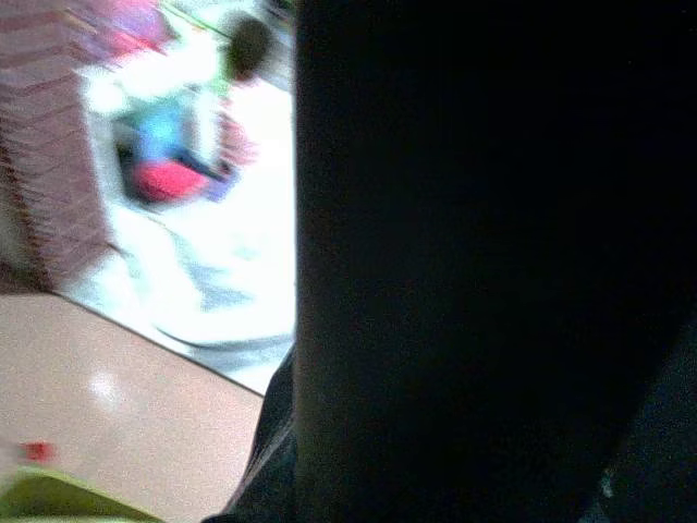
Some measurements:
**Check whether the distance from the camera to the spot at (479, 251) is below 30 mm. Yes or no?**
No

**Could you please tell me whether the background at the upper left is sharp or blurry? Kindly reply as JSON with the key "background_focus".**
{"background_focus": "blurry"}

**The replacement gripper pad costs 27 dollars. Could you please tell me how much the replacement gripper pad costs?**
The replacement gripper pad costs 27 dollars.

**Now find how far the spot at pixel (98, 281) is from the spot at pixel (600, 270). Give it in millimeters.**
1142 mm

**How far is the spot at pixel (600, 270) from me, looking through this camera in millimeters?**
57 mm

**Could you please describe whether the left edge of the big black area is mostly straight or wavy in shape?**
The left edge of the big black area is mostly straight.

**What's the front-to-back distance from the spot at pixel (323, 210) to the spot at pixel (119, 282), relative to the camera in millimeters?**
969 mm

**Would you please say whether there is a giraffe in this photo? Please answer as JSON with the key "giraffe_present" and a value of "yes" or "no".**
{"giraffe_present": "no"}

